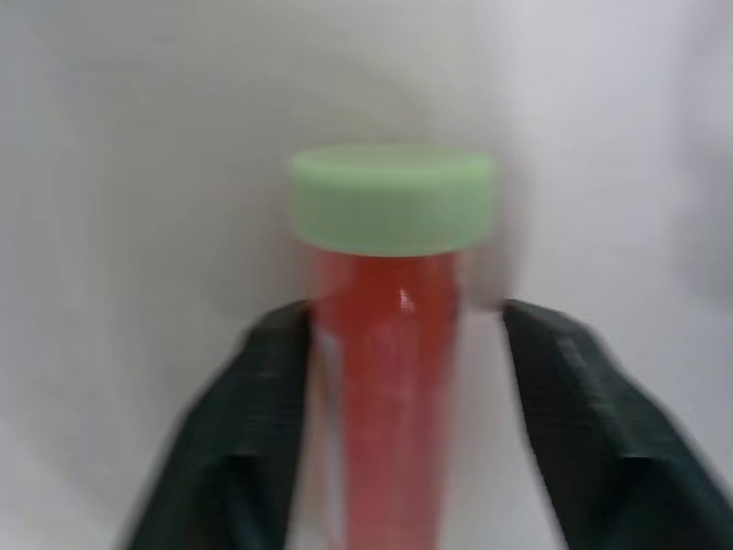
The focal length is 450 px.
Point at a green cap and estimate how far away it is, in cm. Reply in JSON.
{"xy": [391, 199], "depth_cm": 7.2}
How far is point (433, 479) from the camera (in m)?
0.106
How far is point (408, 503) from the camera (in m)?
0.103
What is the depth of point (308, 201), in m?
0.078
